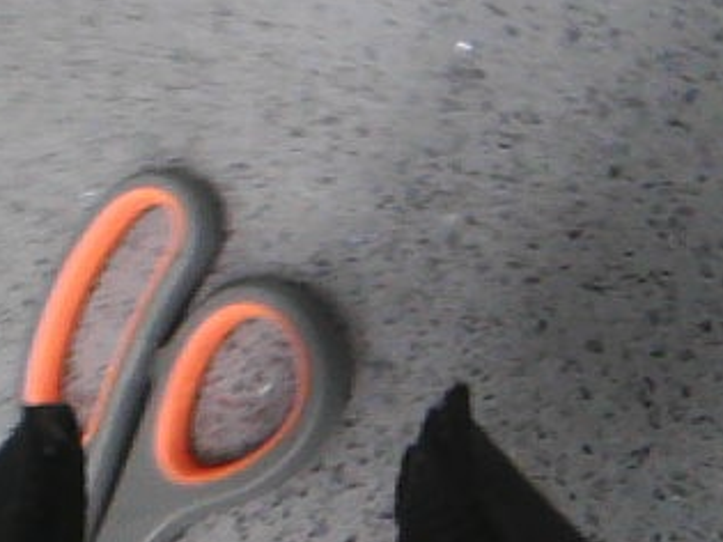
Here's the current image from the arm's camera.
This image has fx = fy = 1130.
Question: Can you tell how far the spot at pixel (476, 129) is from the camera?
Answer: I'd say 9.2 inches.

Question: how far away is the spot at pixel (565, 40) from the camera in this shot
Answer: Roughly 9.0 inches.

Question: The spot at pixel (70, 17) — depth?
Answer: Maybe 11.1 inches.

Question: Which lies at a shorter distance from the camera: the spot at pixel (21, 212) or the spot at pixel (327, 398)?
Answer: That would be the spot at pixel (327, 398).

